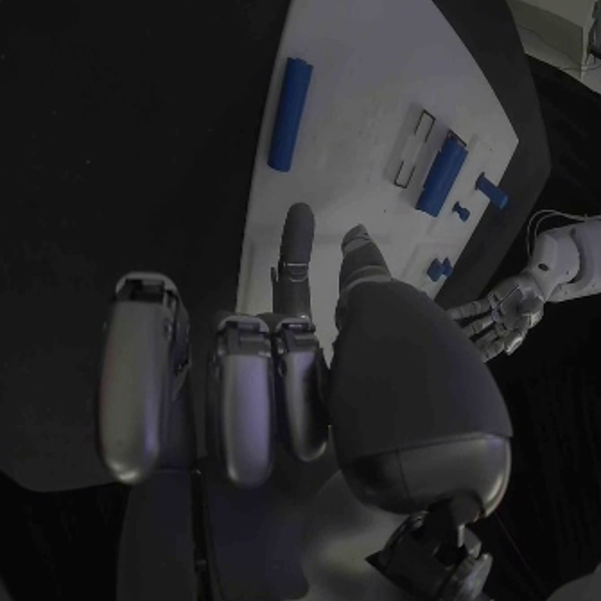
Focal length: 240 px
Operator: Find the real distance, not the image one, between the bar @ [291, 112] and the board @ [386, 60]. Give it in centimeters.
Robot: About 8.1 centimeters, straight-line.
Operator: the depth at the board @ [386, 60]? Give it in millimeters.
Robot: That's 124 millimeters.
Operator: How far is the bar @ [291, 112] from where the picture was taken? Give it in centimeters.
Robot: Looks like 11.2 centimeters.
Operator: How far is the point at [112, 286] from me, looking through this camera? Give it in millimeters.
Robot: Close to 140 millimeters.
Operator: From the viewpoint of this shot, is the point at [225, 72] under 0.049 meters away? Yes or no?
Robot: No
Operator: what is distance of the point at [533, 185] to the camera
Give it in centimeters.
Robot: It's 39.9 centimeters away.
